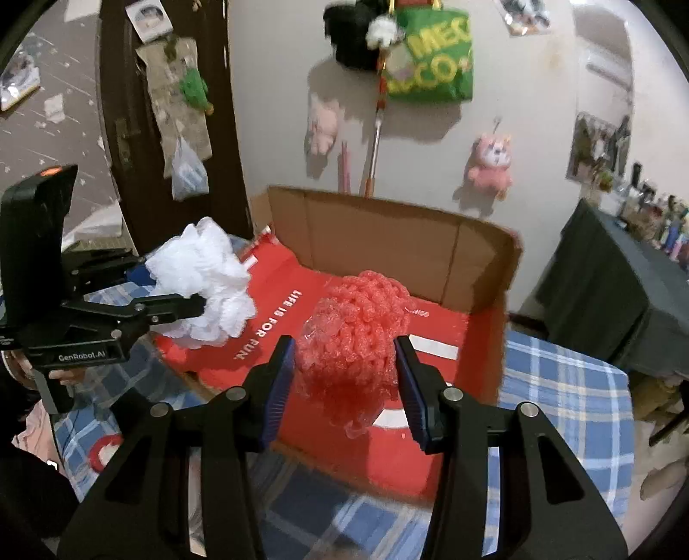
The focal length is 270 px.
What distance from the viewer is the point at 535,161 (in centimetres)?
77.3

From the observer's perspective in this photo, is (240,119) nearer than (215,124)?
No

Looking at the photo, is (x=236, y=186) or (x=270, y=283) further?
(x=236, y=186)

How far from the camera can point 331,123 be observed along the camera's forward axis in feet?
3.43

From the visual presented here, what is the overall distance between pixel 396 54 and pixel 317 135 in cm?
53.1

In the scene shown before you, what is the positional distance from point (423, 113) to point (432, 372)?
111.5 cm

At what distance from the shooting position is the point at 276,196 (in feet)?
1.25

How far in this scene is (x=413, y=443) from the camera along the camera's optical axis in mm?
207

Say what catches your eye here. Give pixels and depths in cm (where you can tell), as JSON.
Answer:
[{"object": "red mesh pouf", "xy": [355, 340]}, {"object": "open cardboard box", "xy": [388, 233], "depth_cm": 33.3}, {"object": "red liner", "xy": [276, 328], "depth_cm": 33.1}]

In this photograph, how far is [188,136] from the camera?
3.534 feet

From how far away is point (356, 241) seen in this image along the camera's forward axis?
14.30 inches

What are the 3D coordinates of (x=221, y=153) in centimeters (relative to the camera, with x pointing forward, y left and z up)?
(135.6, 72.4, 73.0)

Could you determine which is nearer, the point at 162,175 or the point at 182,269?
the point at 182,269

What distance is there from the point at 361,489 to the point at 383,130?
1.19m

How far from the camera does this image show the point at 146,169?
0.96 metres

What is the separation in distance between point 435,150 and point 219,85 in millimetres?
1257

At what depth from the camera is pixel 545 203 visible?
83.7 cm

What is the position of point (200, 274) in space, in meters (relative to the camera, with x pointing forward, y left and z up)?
(0.149, 0.089, 0.000)
